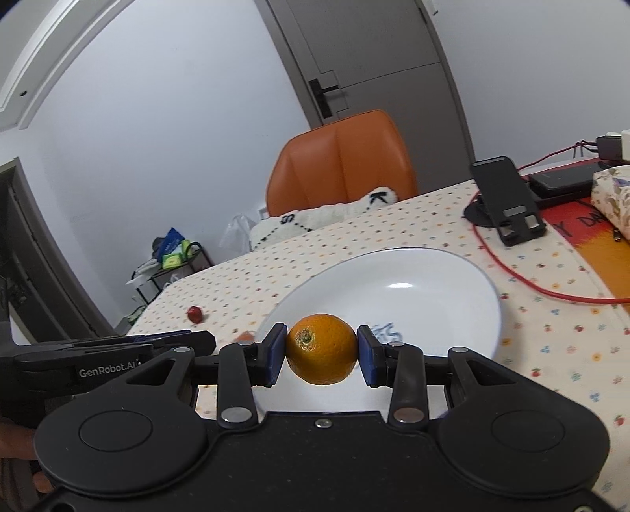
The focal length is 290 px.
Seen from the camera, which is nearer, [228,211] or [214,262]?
[228,211]

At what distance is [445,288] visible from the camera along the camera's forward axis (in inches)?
9.57

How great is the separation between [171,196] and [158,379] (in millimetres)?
2054

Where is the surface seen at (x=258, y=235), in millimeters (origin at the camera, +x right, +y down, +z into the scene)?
(-195, -73, 869)

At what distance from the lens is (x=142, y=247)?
2.01 meters

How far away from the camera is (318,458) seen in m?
0.04

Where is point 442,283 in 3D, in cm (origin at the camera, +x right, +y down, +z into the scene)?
(10.6, 2.1, 24.8)

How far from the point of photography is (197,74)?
1409mm

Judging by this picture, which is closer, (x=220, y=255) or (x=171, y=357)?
(x=171, y=357)

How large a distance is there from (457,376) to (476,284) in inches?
6.36

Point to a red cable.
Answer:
(523, 279)

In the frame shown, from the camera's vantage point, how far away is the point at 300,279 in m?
0.40

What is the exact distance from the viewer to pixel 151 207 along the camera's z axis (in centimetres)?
184.7

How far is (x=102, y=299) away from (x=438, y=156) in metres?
3.07

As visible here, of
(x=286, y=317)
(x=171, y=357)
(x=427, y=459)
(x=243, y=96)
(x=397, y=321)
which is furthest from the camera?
(x=243, y=96)

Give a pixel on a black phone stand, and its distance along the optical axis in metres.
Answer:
[508,196], 0.295 metres

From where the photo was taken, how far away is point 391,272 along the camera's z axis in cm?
28.9

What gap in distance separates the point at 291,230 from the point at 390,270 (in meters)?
0.54

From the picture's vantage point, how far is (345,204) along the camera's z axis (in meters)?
0.77
